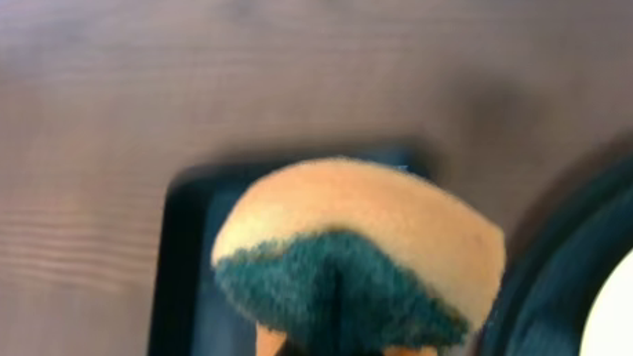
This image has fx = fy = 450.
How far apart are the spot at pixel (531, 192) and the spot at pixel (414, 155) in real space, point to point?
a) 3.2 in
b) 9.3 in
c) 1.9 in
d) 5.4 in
a
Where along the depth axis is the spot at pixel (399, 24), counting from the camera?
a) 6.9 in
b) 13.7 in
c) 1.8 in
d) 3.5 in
b
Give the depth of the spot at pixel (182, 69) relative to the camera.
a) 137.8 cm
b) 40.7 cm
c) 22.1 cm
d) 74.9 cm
b
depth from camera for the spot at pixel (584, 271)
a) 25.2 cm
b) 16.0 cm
a
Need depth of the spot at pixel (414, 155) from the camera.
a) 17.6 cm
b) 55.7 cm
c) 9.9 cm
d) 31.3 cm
d
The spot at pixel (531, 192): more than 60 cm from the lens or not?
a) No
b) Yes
a
